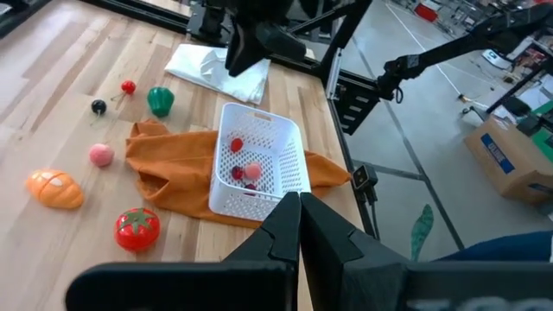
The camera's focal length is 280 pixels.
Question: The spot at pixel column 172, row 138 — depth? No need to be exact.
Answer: That's 49 cm.

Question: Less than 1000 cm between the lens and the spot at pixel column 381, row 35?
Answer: yes

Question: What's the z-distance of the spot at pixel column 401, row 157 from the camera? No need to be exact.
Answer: The spot at pixel column 401, row 157 sits about 252 cm away.

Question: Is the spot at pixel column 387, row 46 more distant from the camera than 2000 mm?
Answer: yes

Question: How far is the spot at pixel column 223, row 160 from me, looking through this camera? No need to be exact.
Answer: About 52 cm from the camera.

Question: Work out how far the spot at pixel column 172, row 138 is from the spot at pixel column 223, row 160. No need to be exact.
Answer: ~10 cm

